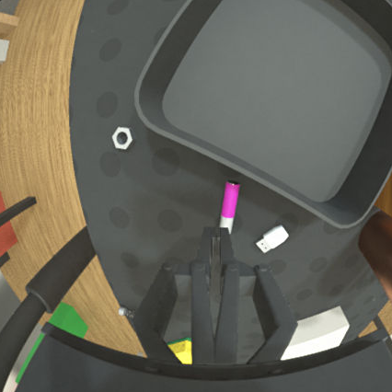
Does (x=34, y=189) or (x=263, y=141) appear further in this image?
(x=34, y=189)

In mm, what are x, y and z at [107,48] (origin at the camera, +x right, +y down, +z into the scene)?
(-81, -128, 113)

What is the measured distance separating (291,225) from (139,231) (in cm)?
14.2

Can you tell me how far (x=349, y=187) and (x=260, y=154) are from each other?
0.271 ft

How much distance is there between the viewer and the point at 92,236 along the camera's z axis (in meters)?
0.183

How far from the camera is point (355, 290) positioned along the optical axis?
0.171m

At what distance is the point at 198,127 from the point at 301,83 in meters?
0.086

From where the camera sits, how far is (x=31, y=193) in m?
1.174

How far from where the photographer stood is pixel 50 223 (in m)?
1.246

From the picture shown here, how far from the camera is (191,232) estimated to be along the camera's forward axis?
16.3 cm

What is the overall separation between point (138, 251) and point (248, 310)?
0.155 m

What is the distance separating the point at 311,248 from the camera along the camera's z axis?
15.5 centimetres

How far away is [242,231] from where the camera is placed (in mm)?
157

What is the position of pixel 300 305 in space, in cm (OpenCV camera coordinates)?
(13.6, 14.7, 18.8)

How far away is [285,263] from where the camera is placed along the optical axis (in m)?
0.164

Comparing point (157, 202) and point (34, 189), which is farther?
point (34, 189)

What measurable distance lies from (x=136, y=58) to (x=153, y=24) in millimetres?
34

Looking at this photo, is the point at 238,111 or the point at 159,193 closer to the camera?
the point at 238,111

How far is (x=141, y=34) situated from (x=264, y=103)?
11.6 centimetres

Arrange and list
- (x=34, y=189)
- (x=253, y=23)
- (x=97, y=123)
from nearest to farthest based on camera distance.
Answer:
(x=253, y=23) < (x=97, y=123) < (x=34, y=189)

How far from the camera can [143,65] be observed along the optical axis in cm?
11.8

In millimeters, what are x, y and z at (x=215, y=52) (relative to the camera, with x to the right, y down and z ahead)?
(11, -105, 106)

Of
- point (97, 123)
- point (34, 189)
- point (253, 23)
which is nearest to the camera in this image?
point (253, 23)
